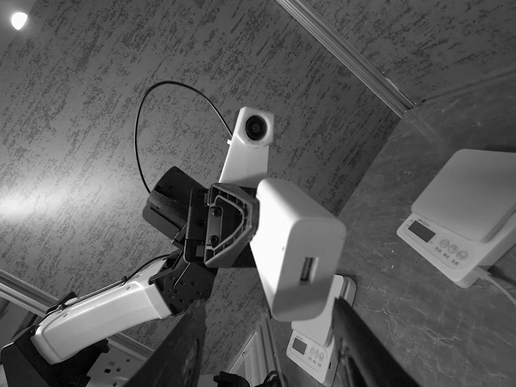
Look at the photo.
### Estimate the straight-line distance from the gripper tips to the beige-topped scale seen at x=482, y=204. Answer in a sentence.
Distance from the claw tips to the beige-topped scale seen at x=482, y=204 is estimated at 34.6 cm.

